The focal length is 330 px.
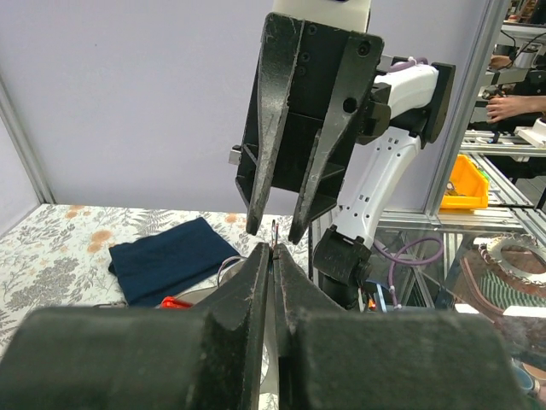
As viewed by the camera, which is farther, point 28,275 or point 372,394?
point 28,275

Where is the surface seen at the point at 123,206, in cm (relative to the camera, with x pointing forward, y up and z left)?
(91.1, 0.9, 41.9)

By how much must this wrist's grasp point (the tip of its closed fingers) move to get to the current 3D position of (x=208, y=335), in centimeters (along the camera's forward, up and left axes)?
(-10.9, 0.3, 0.4)

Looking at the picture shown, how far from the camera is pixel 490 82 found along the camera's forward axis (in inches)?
29.90

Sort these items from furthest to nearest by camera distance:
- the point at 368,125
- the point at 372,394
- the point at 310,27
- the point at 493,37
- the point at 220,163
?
the point at 220,163 → the point at 493,37 → the point at 368,125 → the point at 310,27 → the point at 372,394

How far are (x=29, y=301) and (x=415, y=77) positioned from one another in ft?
2.44

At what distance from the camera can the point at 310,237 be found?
2.494 feet

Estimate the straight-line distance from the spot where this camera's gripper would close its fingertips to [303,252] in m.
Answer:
0.58

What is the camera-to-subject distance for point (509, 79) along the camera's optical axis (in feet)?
2.58

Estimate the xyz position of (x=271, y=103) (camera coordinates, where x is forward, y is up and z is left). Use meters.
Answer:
(0.174, 0.056, 0.002)

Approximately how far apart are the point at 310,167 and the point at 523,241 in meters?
0.80

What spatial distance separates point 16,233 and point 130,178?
11.15 inches

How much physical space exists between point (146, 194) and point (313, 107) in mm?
785

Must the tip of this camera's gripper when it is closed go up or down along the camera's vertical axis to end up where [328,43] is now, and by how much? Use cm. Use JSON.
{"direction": "up", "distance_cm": 11.1}

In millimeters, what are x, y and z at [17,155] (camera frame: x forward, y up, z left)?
(819, 136, 644)

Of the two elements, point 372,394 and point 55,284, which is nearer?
point 372,394

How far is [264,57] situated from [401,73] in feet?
1.03

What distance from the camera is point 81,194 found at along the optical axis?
2.965 feet

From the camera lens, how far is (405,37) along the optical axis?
2.135ft

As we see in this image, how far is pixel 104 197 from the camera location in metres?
0.91

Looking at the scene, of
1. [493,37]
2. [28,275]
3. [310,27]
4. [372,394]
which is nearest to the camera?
[372,394]

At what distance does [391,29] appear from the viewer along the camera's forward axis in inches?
25.44

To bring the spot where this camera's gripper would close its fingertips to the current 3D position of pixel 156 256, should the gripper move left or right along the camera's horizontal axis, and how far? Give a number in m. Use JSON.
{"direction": "left", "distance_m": 0.233}

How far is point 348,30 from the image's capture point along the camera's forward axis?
182mm

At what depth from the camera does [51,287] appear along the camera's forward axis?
631mm

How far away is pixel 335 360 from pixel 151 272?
0.66m

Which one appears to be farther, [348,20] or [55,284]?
[55,284]
